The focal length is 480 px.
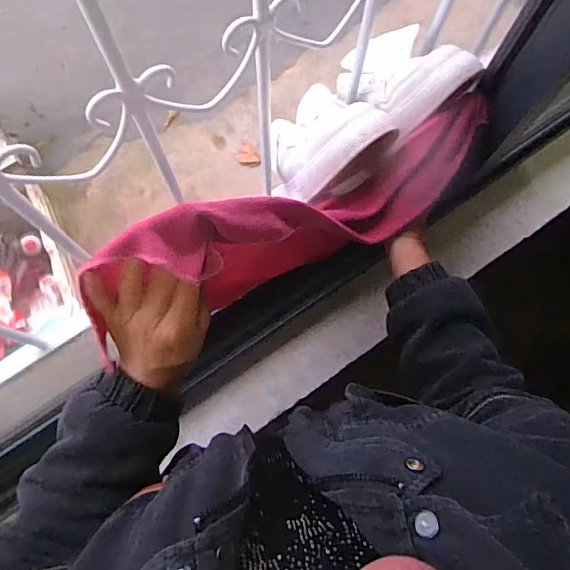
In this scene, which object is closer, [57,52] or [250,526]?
[250,526]

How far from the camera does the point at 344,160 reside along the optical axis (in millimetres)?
477

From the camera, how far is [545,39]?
437 mm

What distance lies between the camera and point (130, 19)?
216.2cm

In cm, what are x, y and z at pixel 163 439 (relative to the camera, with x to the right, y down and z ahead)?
(-10.7, 13.6, 42.1)

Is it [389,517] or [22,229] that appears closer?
[389,517]

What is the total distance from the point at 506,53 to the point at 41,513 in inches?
23.82

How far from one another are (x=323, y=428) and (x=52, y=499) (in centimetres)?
26.7

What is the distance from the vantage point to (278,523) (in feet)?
1.03

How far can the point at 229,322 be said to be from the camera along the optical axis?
0.67 m

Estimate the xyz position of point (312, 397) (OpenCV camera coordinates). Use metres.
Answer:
(0.038, 0.155, 0.655)

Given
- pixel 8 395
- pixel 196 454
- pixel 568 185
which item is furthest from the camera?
pixel 568 185

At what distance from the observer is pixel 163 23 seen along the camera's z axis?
7.179 feet

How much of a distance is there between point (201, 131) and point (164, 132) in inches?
5.97

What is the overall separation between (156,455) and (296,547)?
0.558 ft

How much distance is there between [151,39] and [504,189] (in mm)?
2043

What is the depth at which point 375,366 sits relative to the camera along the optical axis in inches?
25.77

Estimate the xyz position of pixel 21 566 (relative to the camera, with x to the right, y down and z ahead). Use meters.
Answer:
(-0.202, 0.215, 0.364)

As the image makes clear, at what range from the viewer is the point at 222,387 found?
0.66 meters

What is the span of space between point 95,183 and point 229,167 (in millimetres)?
498

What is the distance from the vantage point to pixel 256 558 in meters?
0.29

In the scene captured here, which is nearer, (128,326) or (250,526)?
(250,526)

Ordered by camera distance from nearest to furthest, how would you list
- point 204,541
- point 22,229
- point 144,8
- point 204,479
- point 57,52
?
point 204,541 → point 204,479 → point 22,229 → point 57,52 → point 144,8
